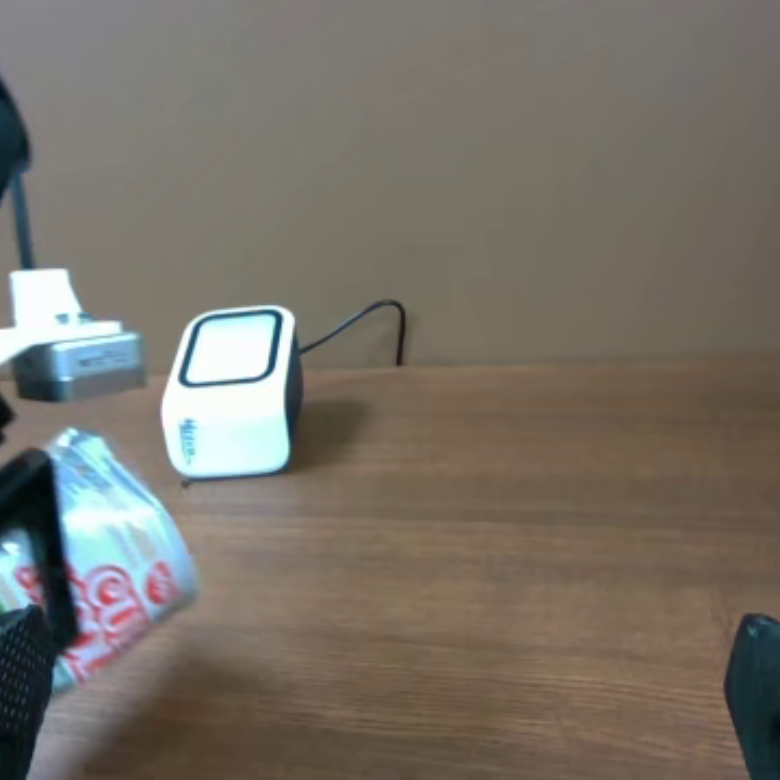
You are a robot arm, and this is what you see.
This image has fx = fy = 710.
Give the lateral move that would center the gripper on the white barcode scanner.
Approximately 4.3 inches to the left.
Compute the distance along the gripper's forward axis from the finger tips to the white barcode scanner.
14.7 inches in the pointing direction.
